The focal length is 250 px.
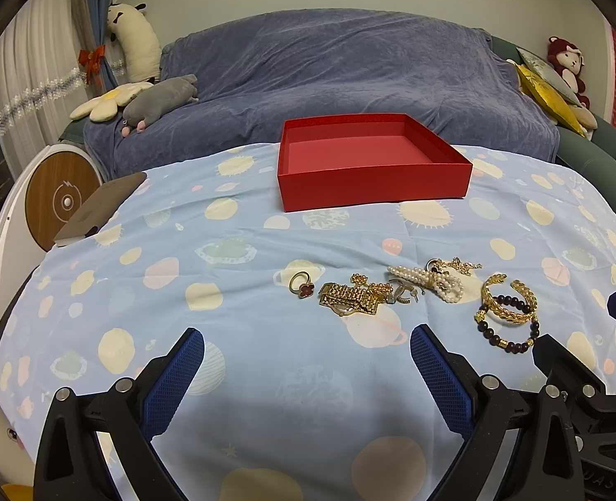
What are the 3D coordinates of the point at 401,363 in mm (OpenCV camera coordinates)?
(65, 78, 157)

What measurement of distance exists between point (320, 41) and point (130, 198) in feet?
3.75

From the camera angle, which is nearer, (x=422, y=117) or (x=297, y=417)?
(x=297, y=417)

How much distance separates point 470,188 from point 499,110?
2.819 feet

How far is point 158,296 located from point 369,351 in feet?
0.66

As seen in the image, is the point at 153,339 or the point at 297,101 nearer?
the point at 153,339

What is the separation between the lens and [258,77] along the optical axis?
3.425 feet

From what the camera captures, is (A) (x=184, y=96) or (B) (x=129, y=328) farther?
(A) (x=184, y=96)

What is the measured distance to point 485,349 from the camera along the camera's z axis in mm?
151

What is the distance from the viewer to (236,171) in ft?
1.29

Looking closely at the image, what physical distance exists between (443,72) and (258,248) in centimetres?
132.4

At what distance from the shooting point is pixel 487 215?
266mm

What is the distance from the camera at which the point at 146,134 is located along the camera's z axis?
0.85 meters

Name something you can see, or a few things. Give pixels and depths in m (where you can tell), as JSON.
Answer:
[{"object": "gold cuff", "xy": [510, 304]}, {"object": "pearl string", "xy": [427, 281]}, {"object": "empty red box", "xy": [374, 180], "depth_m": 0.273}, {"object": "red stone", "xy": [305, 288], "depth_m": 0.209}, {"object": "dark bead bracelet", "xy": [508, 341]}, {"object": "round wooden disc", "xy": [64, 200]}]

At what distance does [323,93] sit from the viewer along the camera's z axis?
2.692ft

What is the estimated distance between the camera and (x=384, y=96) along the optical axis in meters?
0.78

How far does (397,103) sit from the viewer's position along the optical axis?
2.486ft

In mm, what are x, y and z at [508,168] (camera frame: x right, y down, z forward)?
(382, -161, 361)
